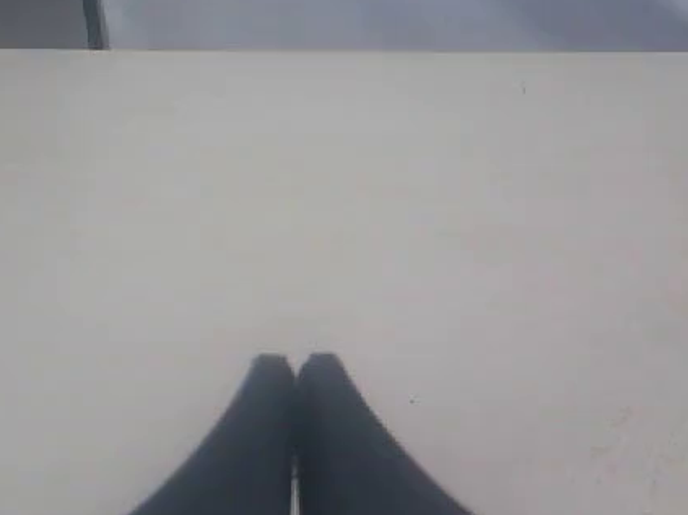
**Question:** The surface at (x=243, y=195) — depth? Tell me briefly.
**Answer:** That's 48.2 centimetres.

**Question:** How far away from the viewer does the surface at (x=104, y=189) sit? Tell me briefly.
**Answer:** I'd estimate 48.0 centimetres.

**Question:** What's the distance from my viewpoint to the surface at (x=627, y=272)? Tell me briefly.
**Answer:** Roughly 44.1 centimetres from the viewpoint.

